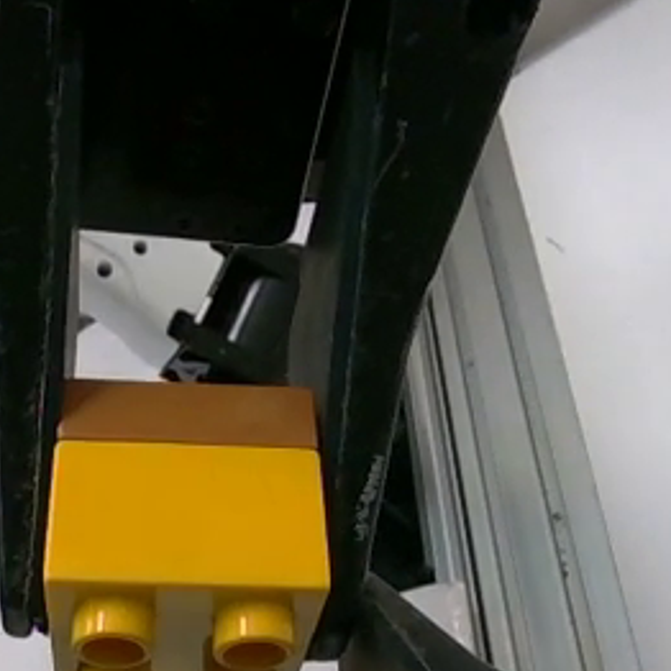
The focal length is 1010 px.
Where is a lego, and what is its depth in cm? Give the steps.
Location: (185, 572)
Opposite edges: (47, 589), (326, 589)
Apparent span = 326 − 47 = 279 px
Actual span ≈ 3.0 cm
Depth = focal length × actual span / apparent span = 1010 × 3.0 / 279 = 10.9 cm
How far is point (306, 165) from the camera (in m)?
0.17
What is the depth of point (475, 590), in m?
0.48
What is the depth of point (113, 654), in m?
0.11
